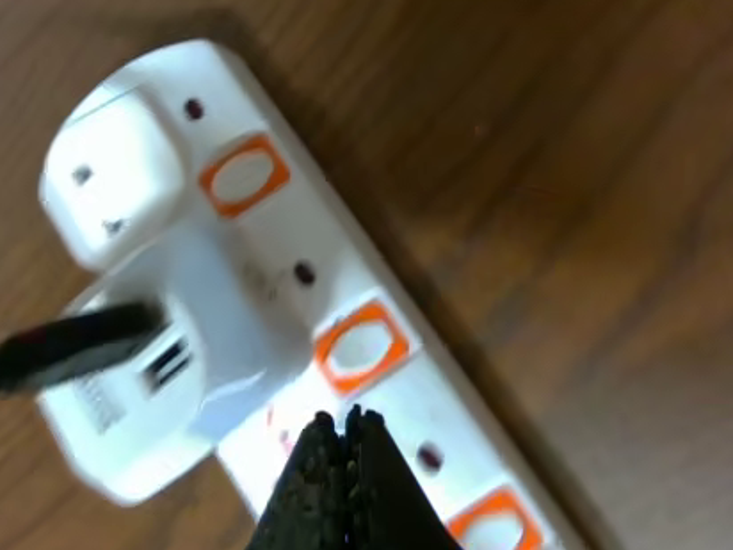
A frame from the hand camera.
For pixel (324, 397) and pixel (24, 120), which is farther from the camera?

Pixel (24, 120).

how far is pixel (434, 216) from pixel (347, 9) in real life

6.5 cm.

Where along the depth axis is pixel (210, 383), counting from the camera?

11.9 cm.

